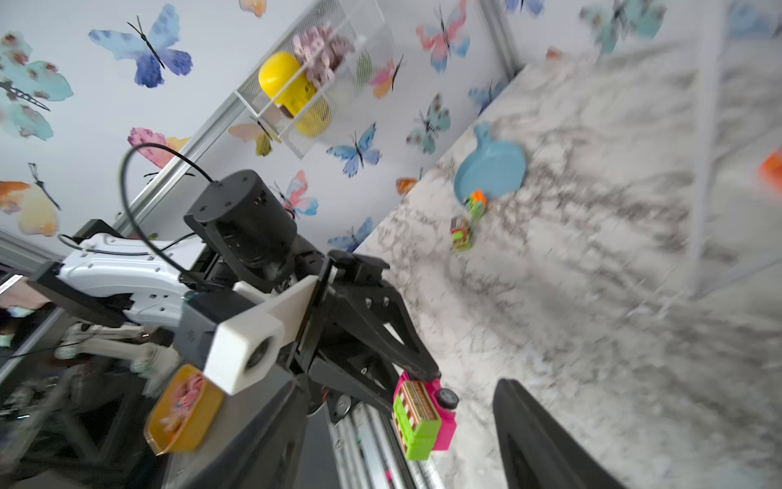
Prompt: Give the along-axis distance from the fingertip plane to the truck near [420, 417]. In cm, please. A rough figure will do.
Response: 3 cm more.

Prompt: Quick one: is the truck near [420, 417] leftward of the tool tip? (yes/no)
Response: No

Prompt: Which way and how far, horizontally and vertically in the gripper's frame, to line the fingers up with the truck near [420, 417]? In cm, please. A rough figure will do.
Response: The gripper should go 1 cm to the right and 6 cm down.

